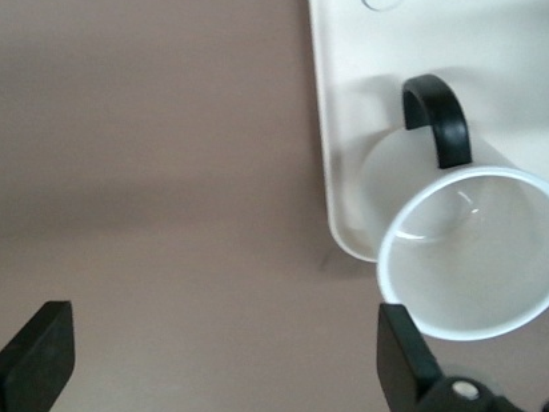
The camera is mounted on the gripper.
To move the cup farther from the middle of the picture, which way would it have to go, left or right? right
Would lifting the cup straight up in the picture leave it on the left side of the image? no
